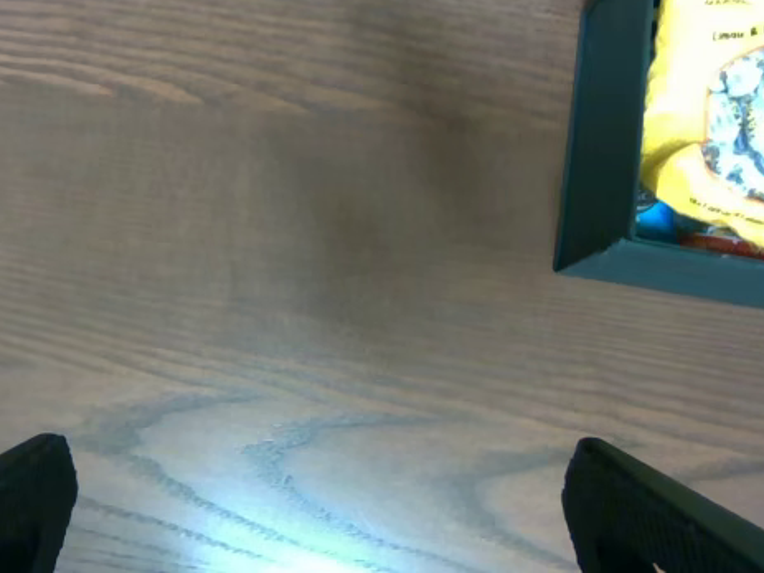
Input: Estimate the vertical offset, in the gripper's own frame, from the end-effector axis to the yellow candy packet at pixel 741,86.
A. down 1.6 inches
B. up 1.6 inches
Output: B.
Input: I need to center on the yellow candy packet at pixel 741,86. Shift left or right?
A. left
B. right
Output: B.
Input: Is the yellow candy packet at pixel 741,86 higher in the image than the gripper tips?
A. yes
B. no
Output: A.
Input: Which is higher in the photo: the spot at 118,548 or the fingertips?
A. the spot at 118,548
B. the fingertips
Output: B.
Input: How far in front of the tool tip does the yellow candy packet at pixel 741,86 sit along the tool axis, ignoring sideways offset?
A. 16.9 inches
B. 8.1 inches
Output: B.
